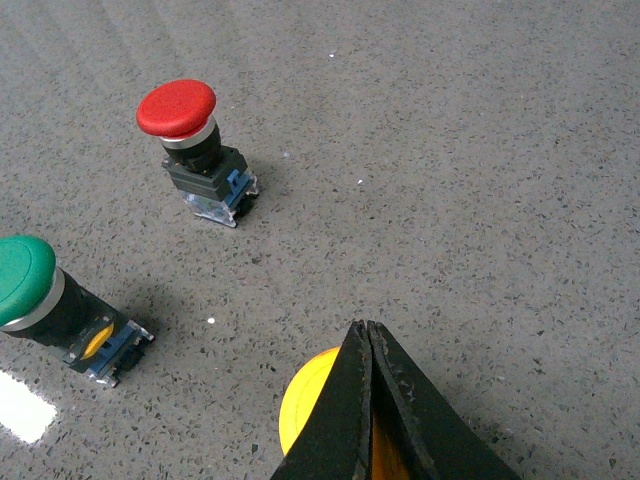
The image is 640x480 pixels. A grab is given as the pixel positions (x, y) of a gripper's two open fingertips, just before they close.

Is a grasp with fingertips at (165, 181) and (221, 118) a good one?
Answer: Yes

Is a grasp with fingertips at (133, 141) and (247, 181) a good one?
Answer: Yes

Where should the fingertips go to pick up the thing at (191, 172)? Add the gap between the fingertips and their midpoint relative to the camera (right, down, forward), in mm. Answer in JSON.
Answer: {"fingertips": [[143, 171], [248, 124]], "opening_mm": 61, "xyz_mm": [-66, -52, 213]}

